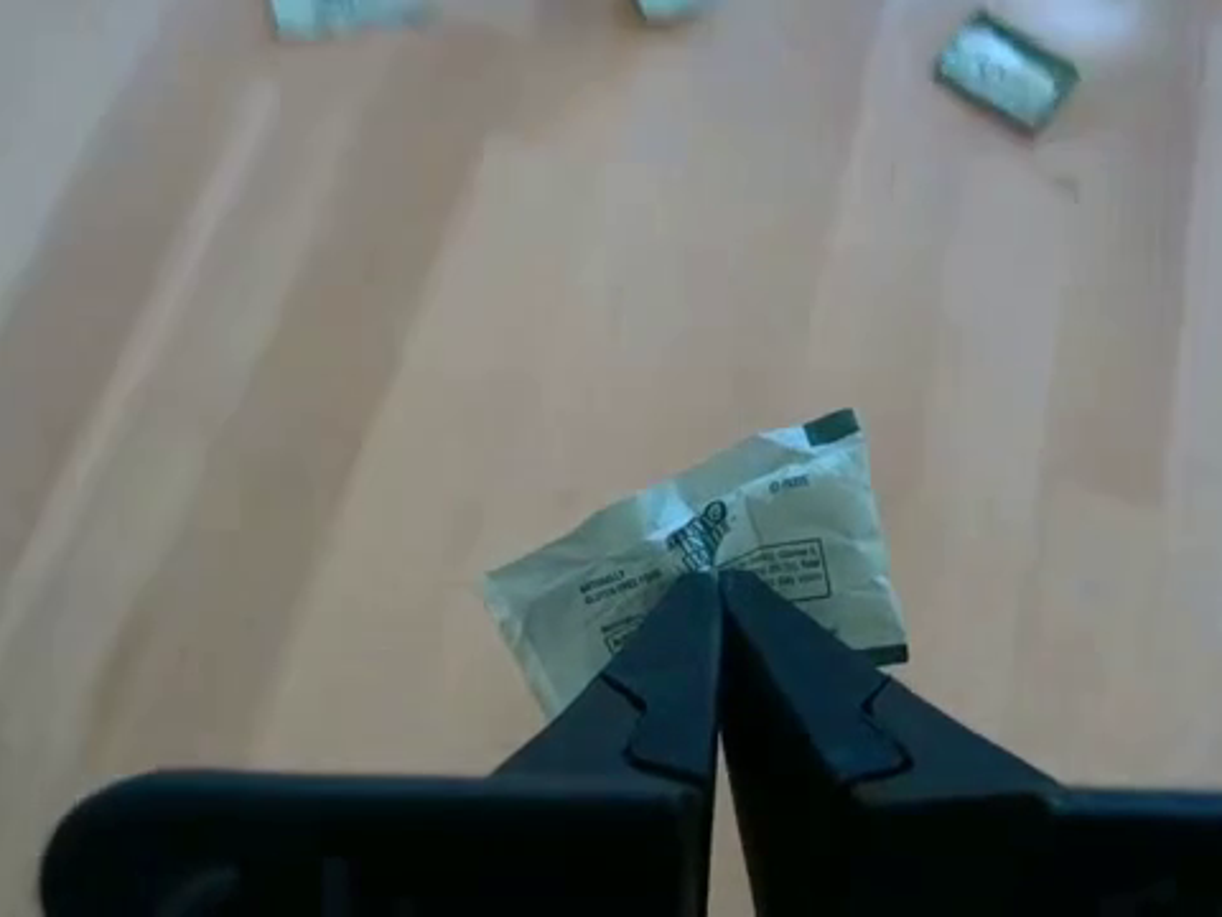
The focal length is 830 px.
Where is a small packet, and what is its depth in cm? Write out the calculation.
Pixel: (767, 510)
Edges: (496, 613), (882, 533)
Size in pixels = sqrt((882 - 496)^2 + (613 - 533)^2) = 394 px
True size ≈ 5.1 cm
Depth = focal length * true size / size in pixels = 830 * 5.1 / 394 = 10.7 cm
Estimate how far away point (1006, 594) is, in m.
0.286
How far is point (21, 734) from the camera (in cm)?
24.8
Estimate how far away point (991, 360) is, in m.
0.313
